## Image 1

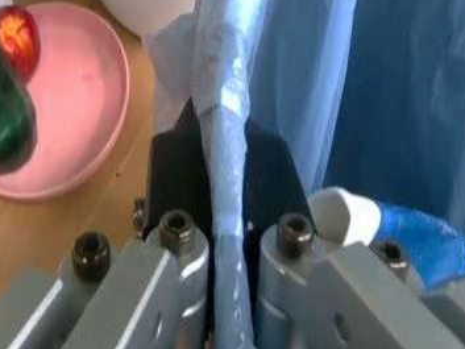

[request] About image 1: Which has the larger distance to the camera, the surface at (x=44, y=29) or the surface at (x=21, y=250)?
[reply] surface at (x=44, y=29)
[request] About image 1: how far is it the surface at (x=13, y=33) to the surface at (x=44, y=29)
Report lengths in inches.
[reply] 3
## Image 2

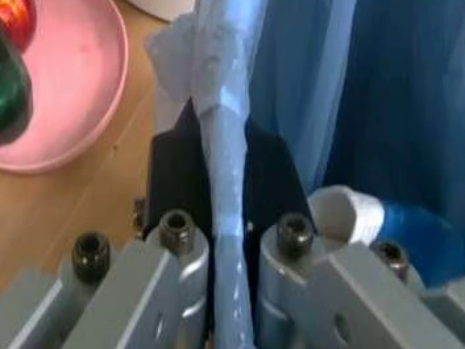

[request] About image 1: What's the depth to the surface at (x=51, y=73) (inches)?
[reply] 20
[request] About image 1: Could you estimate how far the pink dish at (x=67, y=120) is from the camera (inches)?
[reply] 19
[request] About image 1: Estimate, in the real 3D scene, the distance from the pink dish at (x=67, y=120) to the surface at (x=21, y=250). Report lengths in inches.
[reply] 5
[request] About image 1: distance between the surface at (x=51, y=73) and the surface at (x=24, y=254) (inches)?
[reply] 7
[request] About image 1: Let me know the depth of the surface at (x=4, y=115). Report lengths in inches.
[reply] 16
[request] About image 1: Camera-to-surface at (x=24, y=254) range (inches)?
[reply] 17
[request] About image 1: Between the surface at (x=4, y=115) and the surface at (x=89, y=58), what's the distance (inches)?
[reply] 5
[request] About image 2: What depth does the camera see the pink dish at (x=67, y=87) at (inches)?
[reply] 18
